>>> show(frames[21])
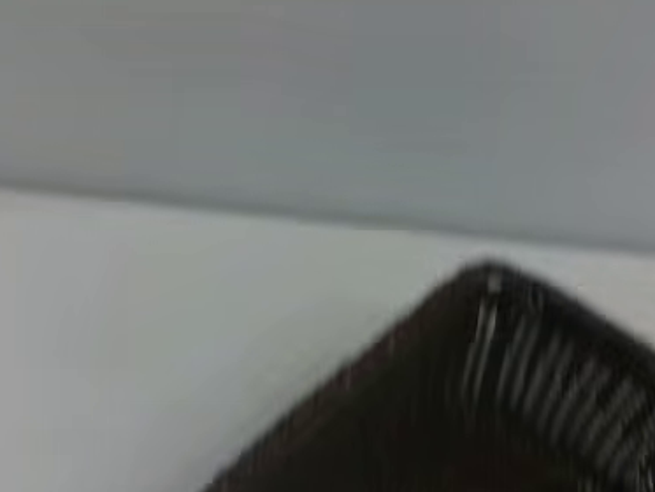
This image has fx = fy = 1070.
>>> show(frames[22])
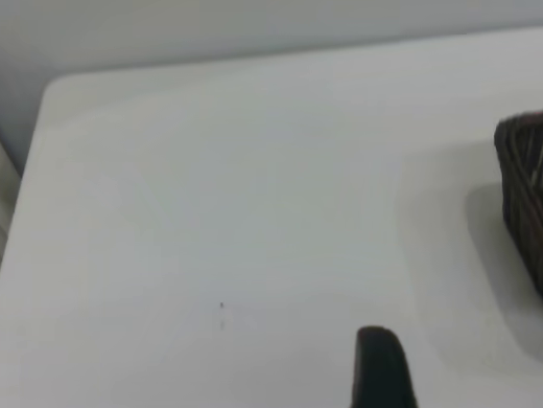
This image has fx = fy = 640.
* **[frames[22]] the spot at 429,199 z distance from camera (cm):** 64
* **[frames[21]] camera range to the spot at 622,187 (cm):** 82
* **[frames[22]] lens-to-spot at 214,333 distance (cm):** 56
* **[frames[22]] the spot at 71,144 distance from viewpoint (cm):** 73
